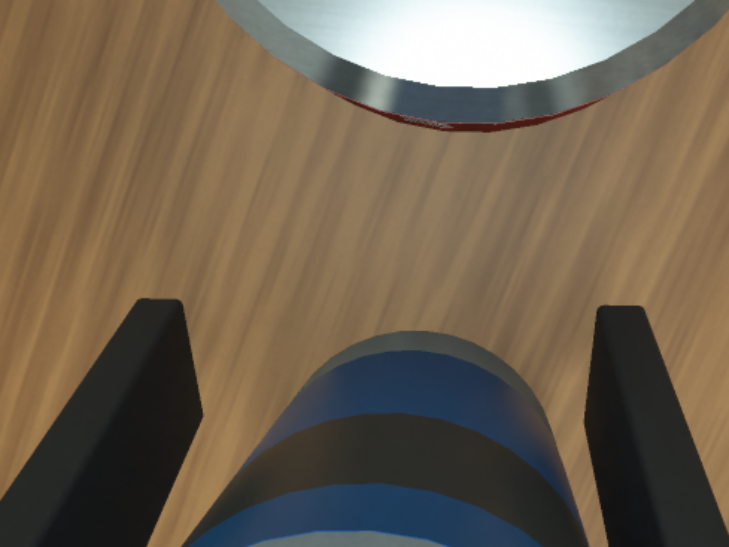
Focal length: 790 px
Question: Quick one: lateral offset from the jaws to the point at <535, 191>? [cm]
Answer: right 2

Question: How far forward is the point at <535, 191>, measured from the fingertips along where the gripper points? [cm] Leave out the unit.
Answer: 2

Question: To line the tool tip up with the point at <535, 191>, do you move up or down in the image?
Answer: up

